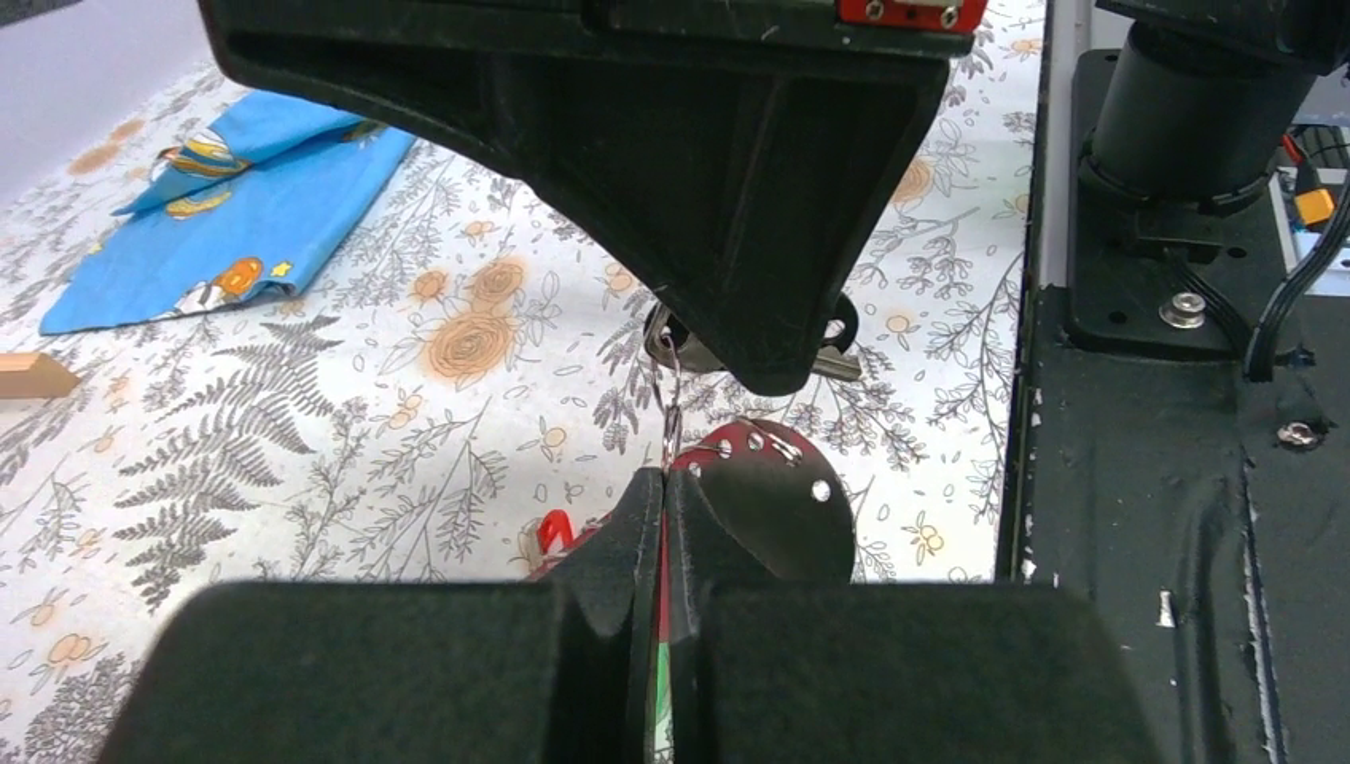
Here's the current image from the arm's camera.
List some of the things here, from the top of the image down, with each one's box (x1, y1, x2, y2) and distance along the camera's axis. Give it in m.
1. blue cloth: [40, 91, 412, 334], 0.430 m
2. wooden block: [0, 353, 78, 400], 0.349 m

